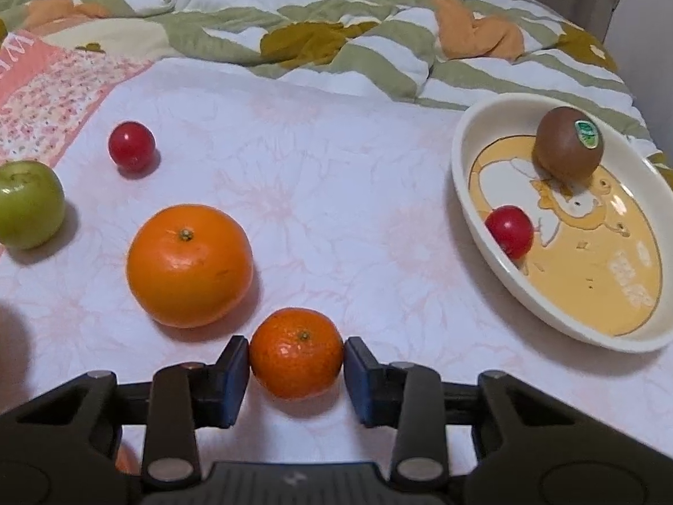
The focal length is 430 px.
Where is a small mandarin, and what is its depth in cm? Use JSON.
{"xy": [296, 353], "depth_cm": 13.4}
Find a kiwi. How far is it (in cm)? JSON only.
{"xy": [568, 150], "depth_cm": 23.3}
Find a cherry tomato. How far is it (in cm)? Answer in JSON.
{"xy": [510, 231], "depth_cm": 20.1}
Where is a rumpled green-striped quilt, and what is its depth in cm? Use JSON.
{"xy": [289, 3], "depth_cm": 76.0}
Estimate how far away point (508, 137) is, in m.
0.273
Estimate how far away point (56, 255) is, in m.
0.219
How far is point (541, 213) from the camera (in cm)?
24.1
